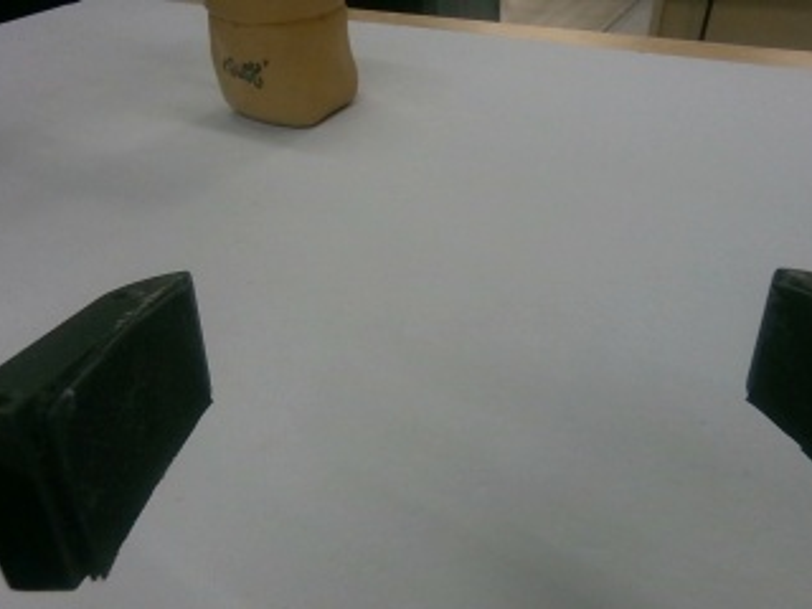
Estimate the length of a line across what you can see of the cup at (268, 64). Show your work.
True size ~ 8.0 cm
Endpoints: (214, 64), (353, 64)
Size in the image = 353 - 214 = 139 px
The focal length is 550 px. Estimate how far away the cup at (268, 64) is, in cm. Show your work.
Depth = focal length * true size / size in the image = 550 * 8.0 / 139 = 31.7 cm
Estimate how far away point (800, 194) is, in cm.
23.0
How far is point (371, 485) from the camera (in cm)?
15.0
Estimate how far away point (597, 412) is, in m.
0.161
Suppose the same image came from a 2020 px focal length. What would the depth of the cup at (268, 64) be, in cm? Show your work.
Depth = focal length * true size / size in the image = 2020 * 8.0 / 139 = 116.3 cm
